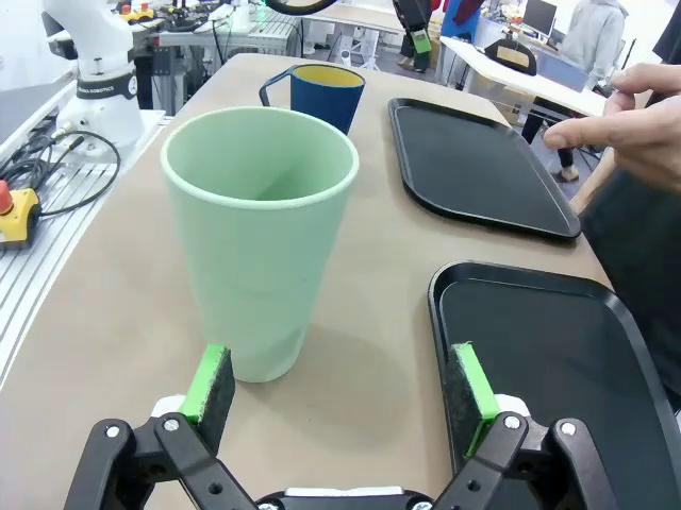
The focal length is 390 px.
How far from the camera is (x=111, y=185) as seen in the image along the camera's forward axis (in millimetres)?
575

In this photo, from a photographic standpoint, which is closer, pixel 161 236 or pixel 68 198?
pixel 161 236

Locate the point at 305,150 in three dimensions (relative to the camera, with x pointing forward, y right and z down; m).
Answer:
(0.200, -0.019, -0.061)

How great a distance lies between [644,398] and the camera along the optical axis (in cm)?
28.1

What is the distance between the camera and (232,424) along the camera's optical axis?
0.753 feet

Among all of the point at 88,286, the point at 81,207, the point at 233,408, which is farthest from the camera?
the point at 81,207

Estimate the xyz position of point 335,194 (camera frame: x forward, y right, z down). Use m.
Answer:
(0.149, -0.002, -0.027)

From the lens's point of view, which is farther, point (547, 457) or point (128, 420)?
point (128, 420)

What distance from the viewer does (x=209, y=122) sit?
17.6 cm

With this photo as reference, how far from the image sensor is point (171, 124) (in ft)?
1.585

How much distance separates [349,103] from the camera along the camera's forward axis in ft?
1.208

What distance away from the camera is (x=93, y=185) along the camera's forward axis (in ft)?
1.864

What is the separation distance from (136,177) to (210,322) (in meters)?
0.281

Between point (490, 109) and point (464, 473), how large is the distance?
2.792ft

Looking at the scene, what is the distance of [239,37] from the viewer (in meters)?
1.343

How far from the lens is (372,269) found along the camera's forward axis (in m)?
0.349

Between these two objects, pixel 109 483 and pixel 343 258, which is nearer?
pixel 109 483

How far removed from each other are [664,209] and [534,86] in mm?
975

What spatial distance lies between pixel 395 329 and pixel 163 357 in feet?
0.593

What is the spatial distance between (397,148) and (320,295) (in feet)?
0.908

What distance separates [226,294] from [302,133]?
9.2 cm

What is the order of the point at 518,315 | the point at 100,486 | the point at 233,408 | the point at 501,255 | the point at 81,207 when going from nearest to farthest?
the point at 100,486
the point at 233,408
the point at 518,315
the point at 501,255
the point at 81,207

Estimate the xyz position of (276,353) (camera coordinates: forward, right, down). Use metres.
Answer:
(0.228, -0.040, 0.054)
